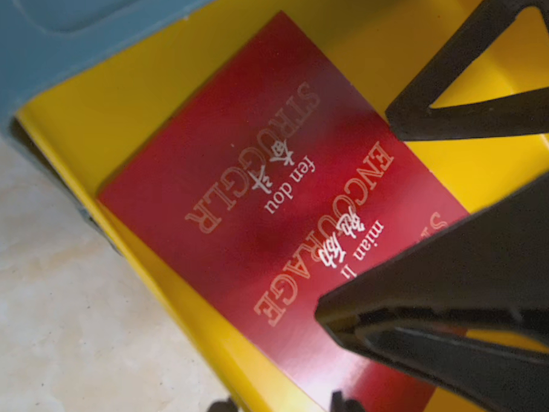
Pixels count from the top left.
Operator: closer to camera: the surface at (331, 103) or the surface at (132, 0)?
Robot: surface at (132, 0)
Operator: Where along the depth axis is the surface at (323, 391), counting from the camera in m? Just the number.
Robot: 0.127
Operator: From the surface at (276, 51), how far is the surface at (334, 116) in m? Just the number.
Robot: 0.029
